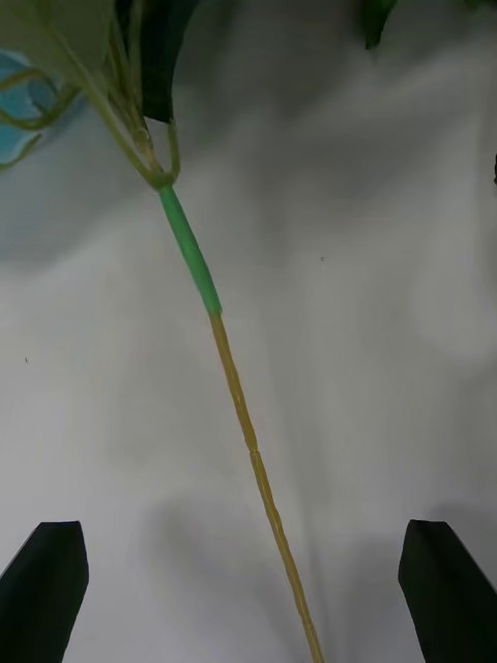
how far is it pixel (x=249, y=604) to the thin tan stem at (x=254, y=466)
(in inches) 1.7in or so.
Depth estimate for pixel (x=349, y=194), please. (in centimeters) I'd estimate 11.9cm.
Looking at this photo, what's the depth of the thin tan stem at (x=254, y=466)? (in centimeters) 12.5cm or so.
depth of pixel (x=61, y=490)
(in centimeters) I'd say 13.6cm.
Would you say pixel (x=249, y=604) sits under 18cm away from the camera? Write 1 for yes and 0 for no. 1
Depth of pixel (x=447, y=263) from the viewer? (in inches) Around 4.5in.
